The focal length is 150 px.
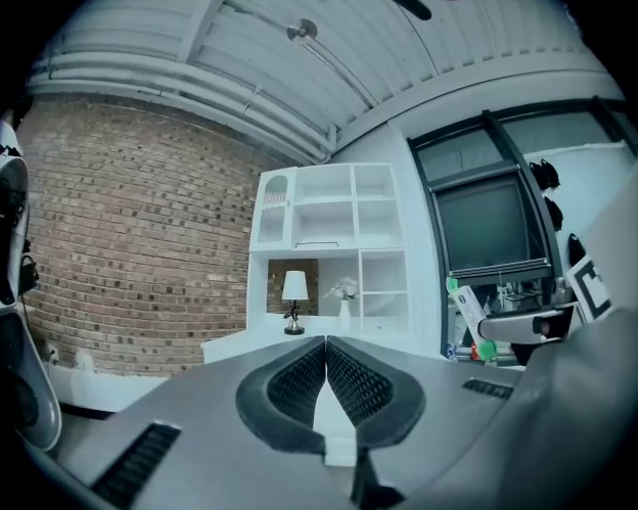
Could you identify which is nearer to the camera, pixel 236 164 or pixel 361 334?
pixel 361 334

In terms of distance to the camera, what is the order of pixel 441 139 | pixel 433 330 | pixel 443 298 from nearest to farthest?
pixel 433 330 → pixel 443 298 → pixel 441 139

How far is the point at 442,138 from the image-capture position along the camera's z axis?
112.7cm

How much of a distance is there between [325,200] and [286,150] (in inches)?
43.58

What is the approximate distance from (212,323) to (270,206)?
93.4 centimetres

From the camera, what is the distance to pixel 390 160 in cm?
119.3

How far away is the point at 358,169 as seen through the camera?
1.029 metres

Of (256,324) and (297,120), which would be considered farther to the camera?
(297,120)

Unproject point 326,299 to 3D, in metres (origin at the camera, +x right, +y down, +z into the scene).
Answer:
(0.079, 0.472, 1.584)

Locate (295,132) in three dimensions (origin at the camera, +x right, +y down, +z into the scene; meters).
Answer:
(-0.245, -1.277, 1.371)

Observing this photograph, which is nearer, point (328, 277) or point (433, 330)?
point (433, 330)

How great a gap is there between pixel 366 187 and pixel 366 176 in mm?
120

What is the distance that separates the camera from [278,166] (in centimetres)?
154.1

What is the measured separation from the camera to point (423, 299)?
0.849m

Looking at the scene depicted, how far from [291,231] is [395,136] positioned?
134.0 centimetres

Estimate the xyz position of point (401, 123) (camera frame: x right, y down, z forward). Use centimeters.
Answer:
(80.4, -132.2, 116.1)

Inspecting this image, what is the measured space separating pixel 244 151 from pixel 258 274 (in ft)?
3.972

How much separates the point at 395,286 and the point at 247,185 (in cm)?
148.5

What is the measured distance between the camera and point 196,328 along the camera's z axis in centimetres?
86.0

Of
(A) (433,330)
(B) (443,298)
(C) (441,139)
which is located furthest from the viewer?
(C) (441,139)

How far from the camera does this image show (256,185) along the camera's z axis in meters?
1.337

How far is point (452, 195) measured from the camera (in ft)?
3.414

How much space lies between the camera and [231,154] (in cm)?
119.4
